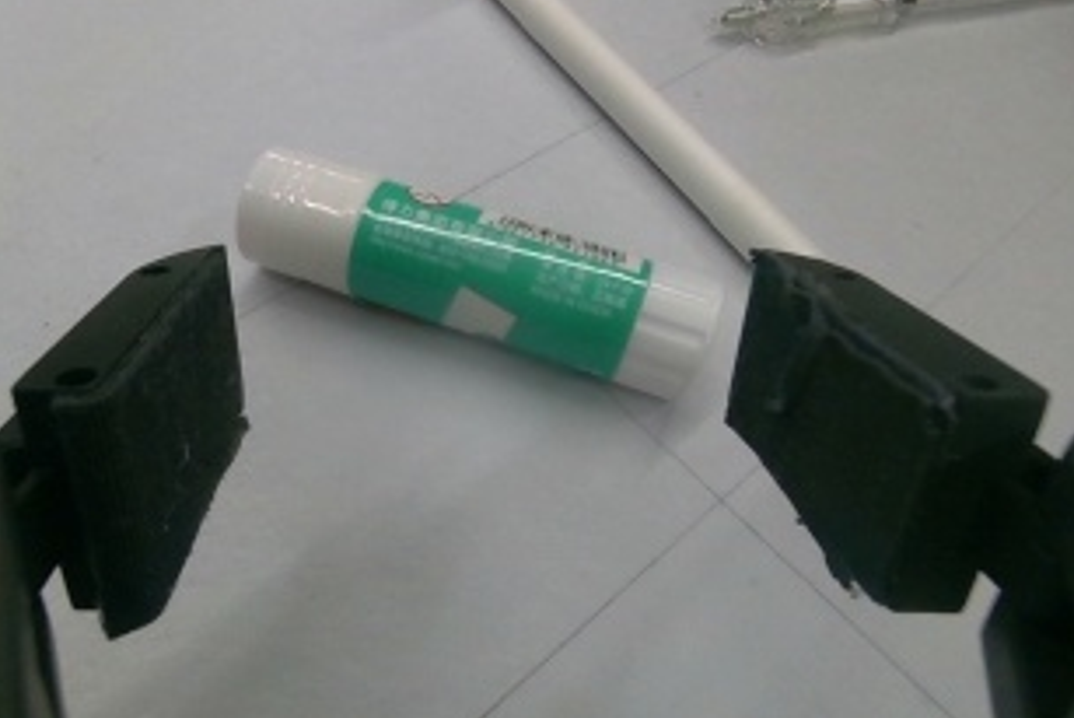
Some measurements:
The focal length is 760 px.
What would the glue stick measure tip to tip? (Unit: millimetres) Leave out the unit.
95
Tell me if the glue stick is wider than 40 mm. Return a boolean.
False
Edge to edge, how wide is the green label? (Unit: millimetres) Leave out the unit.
23
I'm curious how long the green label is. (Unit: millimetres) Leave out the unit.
56
